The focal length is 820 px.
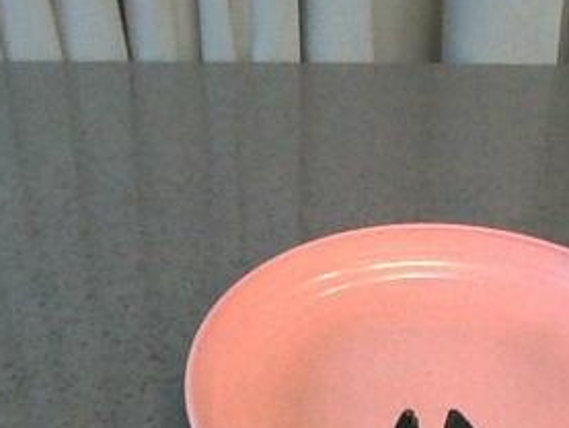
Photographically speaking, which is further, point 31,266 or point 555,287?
point 31,266

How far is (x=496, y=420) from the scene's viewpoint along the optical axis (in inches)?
11.84

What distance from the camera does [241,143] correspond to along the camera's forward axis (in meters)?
0.548

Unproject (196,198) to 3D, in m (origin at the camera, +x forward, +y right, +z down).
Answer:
(0.477, -0.050, -0.008)

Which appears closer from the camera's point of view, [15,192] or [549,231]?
[549,231]

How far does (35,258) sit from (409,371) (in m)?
0.204

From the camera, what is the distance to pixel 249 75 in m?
0.661

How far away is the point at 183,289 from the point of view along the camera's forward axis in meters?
0.393

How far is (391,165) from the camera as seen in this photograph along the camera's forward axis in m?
0.513

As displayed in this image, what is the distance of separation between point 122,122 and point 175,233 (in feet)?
0.537

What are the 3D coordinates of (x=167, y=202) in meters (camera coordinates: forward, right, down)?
(0.475, -0.066, -0.006)

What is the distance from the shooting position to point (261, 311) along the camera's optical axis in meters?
0.339

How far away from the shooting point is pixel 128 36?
69.2 centimetres

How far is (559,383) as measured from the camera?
12.36 inches

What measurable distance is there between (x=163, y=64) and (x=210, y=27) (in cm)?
5.3

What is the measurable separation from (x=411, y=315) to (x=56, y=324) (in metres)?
0.158

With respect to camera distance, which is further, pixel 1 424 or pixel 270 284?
pixel 270 284
